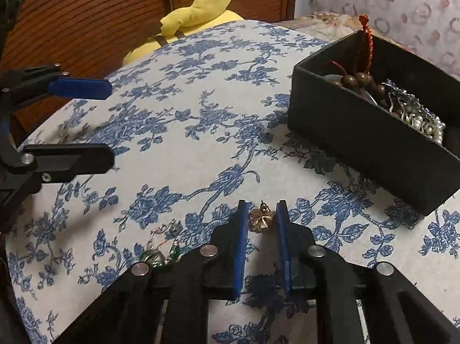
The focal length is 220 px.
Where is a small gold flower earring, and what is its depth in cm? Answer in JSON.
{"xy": [260, 219], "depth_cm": 12.5}
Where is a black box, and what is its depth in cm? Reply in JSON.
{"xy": [379, 144], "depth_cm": 11.9}
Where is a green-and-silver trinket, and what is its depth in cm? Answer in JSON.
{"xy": [157, 254], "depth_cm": 11.1}
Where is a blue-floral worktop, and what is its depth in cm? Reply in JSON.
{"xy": [191, 134], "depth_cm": 17.2}
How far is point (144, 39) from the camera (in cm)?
46.1
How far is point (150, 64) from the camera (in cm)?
25.4
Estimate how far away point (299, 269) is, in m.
0.073
